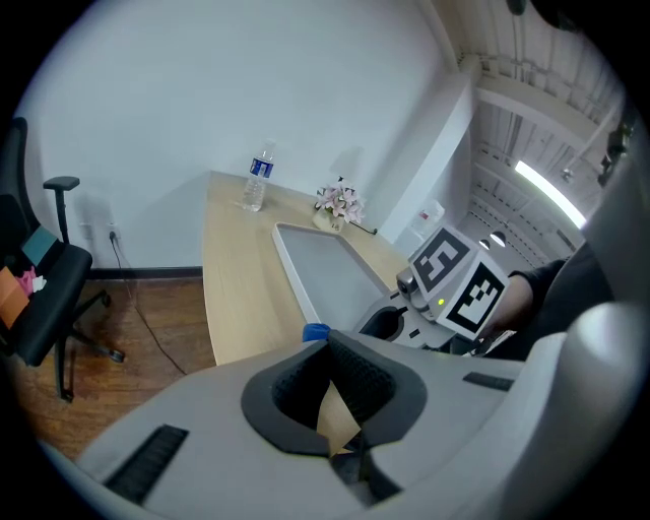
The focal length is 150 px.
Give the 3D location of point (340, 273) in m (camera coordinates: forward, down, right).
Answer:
(0.389, 0.039, 0.037)

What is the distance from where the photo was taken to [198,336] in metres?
0.725

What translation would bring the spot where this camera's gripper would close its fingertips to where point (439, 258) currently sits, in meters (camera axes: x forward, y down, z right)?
(0.011, -0.053, 0.095)

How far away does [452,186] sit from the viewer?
2365 millimetres

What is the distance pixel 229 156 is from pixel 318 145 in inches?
20.69

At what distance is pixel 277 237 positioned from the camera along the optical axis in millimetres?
368

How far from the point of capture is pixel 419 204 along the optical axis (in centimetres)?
150.8

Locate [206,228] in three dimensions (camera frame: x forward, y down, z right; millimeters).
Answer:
(297, -70, -276)

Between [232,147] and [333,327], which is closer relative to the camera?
[333,327]

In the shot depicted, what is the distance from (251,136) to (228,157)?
16.2 cm

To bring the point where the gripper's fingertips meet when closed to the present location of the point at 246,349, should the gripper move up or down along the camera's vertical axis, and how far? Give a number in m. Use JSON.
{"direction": "down", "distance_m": 0.062}

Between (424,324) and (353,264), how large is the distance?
1.106 ft

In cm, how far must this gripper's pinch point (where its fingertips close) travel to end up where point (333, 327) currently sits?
14.6

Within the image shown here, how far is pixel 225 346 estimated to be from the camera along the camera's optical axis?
0.153m

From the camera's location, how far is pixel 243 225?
375 millimetres

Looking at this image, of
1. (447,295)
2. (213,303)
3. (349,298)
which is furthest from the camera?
(349,298)

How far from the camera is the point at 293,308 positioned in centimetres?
25.3

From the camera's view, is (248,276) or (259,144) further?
(259,144)

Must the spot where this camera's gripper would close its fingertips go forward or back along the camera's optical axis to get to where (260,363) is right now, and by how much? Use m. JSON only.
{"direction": "back", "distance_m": 0.043}

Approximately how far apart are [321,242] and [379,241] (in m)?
0.539

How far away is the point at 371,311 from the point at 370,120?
4.126 feet

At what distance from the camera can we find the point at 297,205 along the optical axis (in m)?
0.709

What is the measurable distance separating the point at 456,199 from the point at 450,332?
4370 millimetres

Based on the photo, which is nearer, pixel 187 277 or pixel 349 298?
pixel 349 298

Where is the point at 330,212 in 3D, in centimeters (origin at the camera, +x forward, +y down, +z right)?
(55.7, -17.1, 1.5)

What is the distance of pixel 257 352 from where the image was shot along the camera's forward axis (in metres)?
0.167

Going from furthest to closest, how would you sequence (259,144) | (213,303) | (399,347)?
1. (259,144)
2. (213,303)
3. (399,347)
